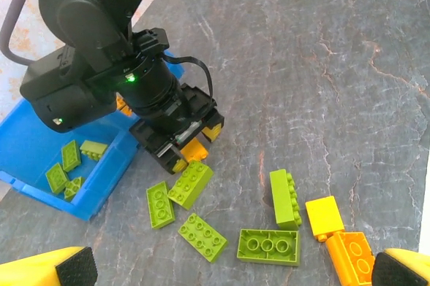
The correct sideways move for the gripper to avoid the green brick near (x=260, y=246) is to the left.
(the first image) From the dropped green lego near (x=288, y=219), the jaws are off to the left as seen in the photo.
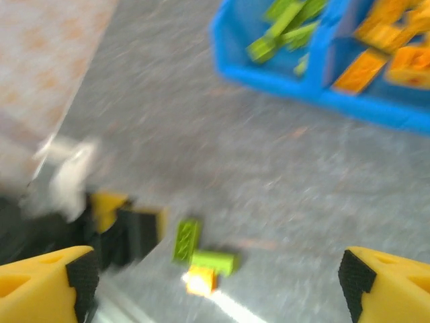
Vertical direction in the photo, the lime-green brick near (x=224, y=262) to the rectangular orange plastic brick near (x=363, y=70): up.
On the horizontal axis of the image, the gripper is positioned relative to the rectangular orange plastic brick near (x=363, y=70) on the left.
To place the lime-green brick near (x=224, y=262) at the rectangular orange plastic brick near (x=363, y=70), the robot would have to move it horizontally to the right in the image.
